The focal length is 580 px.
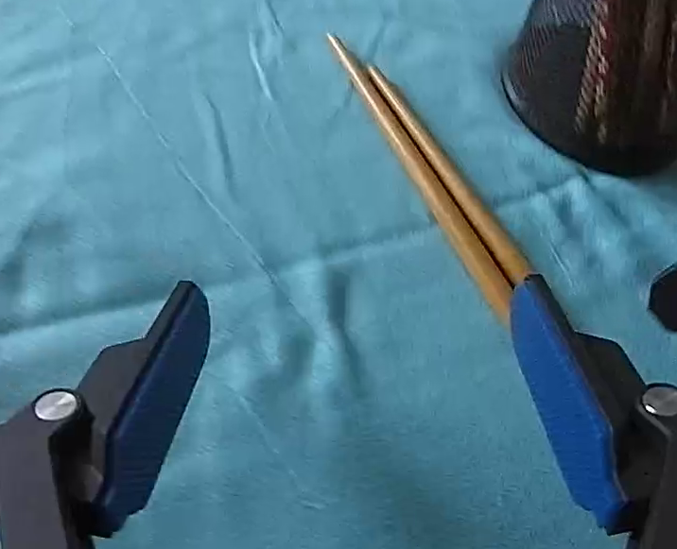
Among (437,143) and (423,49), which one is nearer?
(437,143)

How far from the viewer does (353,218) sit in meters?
0.165

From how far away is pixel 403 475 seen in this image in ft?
0.431

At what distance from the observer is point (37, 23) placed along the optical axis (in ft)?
0.620

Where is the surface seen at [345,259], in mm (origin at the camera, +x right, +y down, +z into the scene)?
(2, -4, 159)

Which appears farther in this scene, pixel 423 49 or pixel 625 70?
pixel 423 49

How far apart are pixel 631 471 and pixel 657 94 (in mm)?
132

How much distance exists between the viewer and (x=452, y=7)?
0.714 ft

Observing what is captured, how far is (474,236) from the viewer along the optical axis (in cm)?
16.2

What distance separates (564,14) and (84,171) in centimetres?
15.4

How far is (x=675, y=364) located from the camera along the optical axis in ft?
0.491

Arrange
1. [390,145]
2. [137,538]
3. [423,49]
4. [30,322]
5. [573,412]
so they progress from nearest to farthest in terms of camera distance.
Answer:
[573,412] → [137,538] → [30,322] → [390,145] → [423,49]

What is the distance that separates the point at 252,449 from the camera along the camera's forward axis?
13.1 centimetres

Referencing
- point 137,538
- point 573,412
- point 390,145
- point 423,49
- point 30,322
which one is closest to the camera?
point 573,412

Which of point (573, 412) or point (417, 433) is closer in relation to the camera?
point (573, 412)

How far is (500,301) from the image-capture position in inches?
6.00

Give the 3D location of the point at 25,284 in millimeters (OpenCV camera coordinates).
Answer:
(-84, 7, 142)

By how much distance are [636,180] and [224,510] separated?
16.4 centimetres

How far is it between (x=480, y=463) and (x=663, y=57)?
12.4 centimetres

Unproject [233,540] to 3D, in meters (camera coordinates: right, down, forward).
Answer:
(-0.023, 0.061, 0.120)

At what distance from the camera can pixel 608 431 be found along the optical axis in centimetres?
7.4

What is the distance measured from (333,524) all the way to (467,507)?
0.031 m

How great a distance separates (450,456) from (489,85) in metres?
0.132
